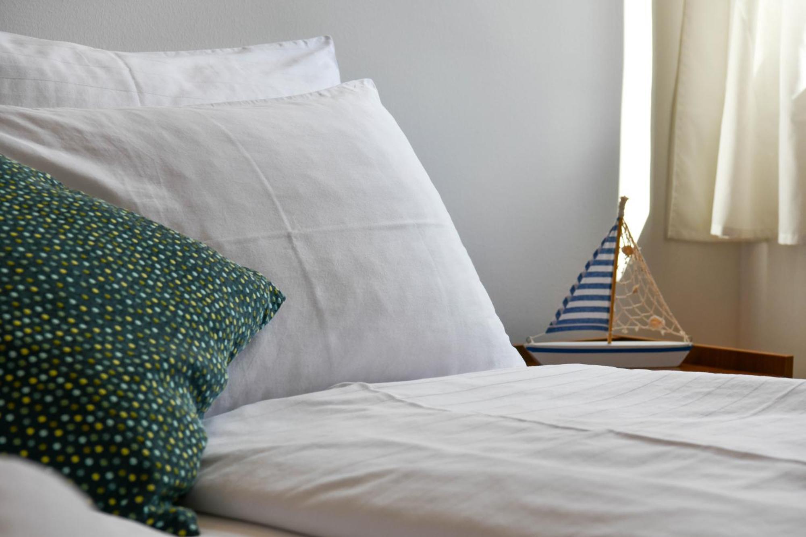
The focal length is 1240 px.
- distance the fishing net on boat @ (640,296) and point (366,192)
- 68 centimeters
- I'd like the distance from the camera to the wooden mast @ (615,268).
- Roughly 159 centimeters.
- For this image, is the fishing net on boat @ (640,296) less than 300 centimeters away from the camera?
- Yes.
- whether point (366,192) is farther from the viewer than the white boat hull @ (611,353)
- No.
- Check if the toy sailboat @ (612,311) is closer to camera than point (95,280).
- No.
